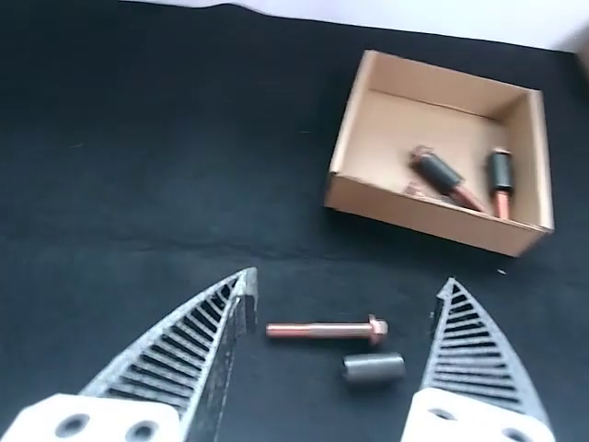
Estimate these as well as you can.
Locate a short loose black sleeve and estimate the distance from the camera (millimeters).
(375, 369), 241 millimeters
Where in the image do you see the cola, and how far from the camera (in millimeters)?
I don't see the cola anywhere in the frame.
